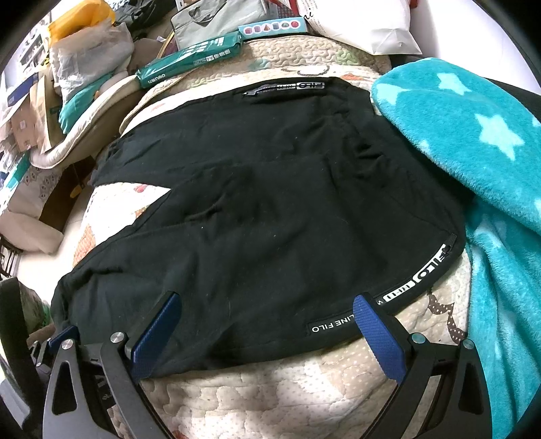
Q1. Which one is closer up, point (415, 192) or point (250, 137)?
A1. point (415, 192)

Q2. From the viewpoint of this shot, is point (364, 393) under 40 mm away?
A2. No.

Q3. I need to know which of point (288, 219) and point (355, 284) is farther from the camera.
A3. point (288, 219)

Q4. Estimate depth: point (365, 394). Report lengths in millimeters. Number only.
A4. 97

